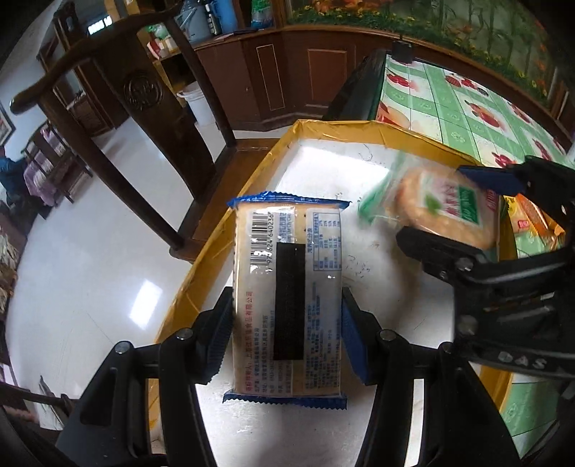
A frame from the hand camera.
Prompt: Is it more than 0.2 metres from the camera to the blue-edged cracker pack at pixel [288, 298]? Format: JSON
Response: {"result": false}

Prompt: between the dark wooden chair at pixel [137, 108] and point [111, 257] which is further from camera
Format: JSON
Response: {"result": "point [111, 257]"}

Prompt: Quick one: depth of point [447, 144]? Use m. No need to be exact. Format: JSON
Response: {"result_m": 0.20}

